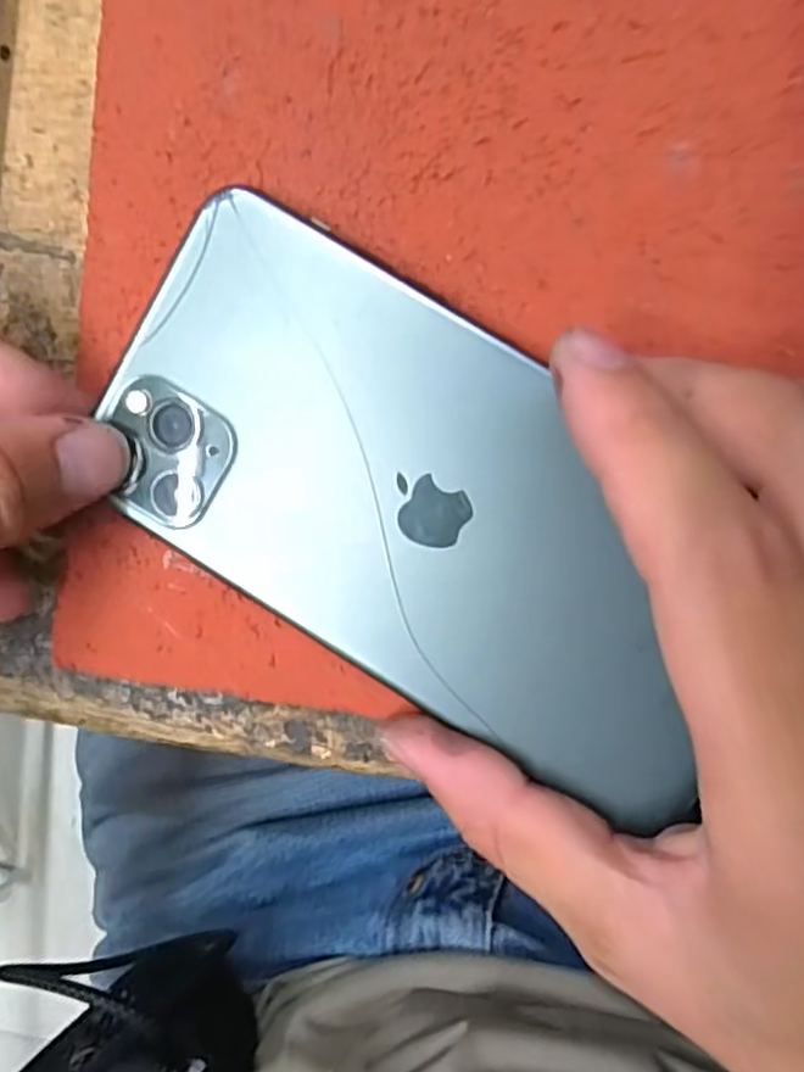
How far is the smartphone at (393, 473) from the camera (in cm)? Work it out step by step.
Edges: (95, 411), (695, 778)
Real size parallel to the image plane ≈ 15.2 cm
Apparent size = √((695 − 95)² + (778 − 411)²) = 703 px
Focal length ≈ 760 px
Depth = focal length × real size ÷ apparent size = 760 × 15.2 ÷ 703 = 16.4 cm
